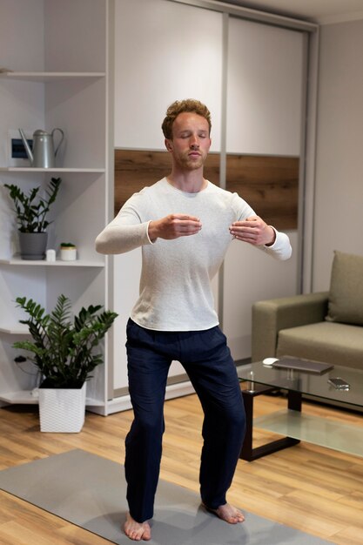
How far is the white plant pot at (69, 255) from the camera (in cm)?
442.2
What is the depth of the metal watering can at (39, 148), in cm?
435.9
